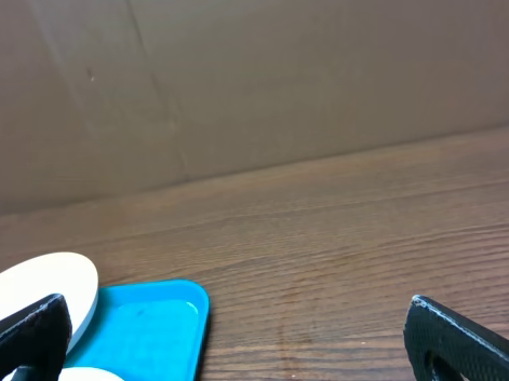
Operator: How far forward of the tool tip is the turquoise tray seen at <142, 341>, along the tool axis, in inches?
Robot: ~6.5 inches.
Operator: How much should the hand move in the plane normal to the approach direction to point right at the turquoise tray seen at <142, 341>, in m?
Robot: Left 0.089 metres, down 0.200 metres.
